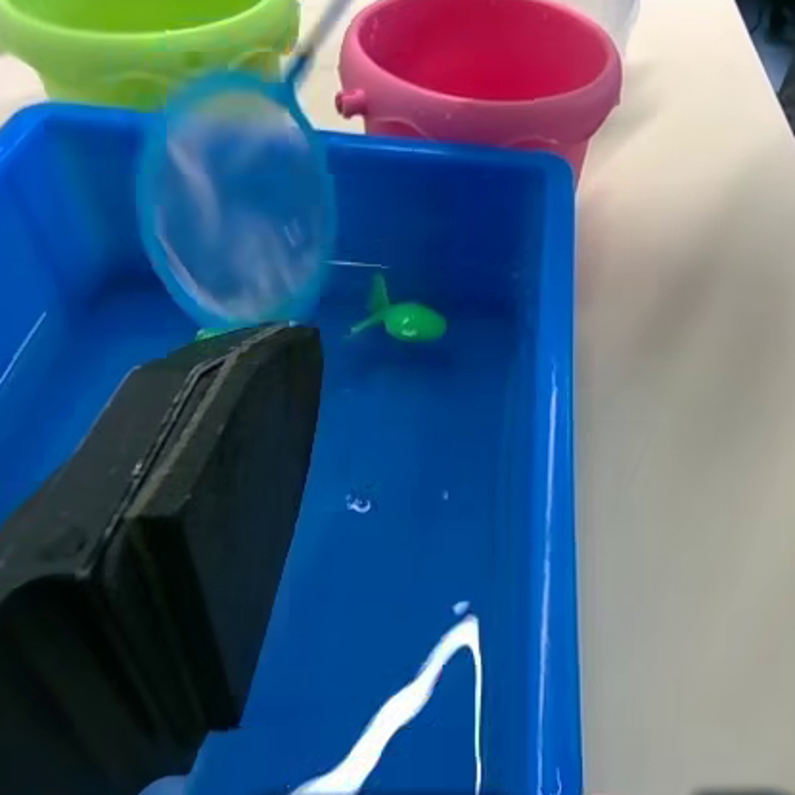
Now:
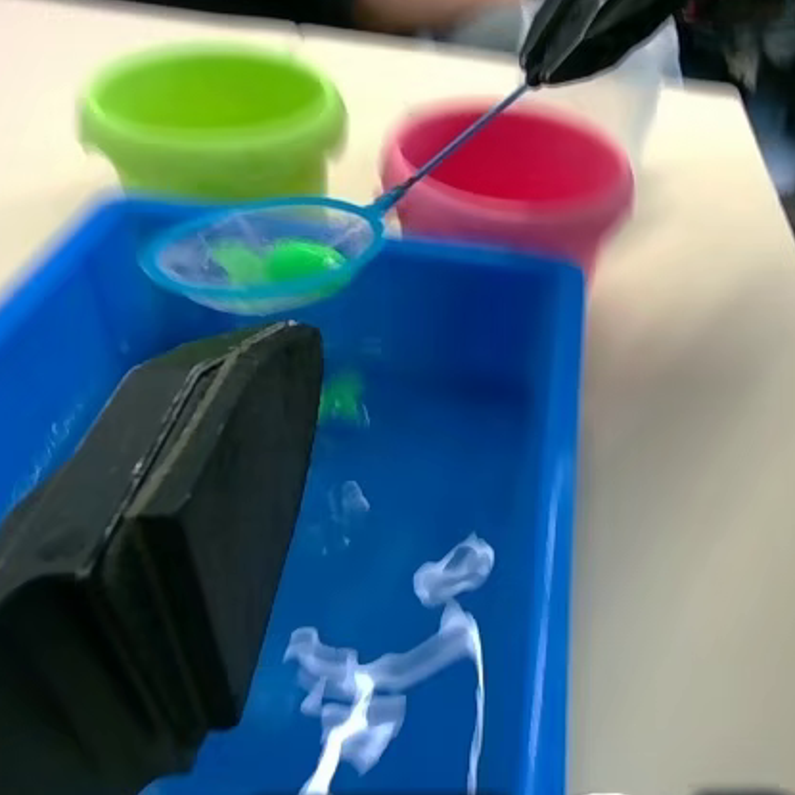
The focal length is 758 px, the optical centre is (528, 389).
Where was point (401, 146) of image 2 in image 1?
[359, 37]
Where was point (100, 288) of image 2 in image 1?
[30, 210]
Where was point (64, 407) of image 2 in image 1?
[2, 345]
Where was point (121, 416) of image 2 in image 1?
on the gripper
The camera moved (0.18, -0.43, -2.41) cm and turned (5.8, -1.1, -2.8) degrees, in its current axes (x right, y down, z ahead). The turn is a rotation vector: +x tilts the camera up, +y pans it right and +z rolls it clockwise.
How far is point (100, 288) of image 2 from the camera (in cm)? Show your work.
In image 1: (30, 210)
Lens distortion: small
Without the rotation = (30, 210) rotated by (-5.8, 1.1, 2.8) degrees = (67, 268)
Shift in x = 67 − 100 = -33 px
Pixels from centre = 67 − 528 = -461 px
Depth = (focal length × move right − pixels from centre × move ahead) / shift = (758 × 0.18 − (-461) × (-2.41)) / (-33) = (136.44 − 1111.01) / (-33) = -974.57 / (-33) = 29.5 cm
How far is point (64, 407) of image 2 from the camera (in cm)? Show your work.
In image 1: (2, 345)
Lens distortion: small
Without the rotation = (2, 345) rotated by (-5.8, 1.1, 2.8) degrees = (25, 397)
Shift in x = 25 − 64 = -39 px
Pixels from centre = 25 − 528 = -503 px
Depth = (focal length × move right − pixels from centre × move ahead) / shift = (758 × 0.18 − (-503) × (-2.41)) / (-39) = (136.44 − 1212.23) / (-39) = -1075.79 / (-39) = 27.6 cm
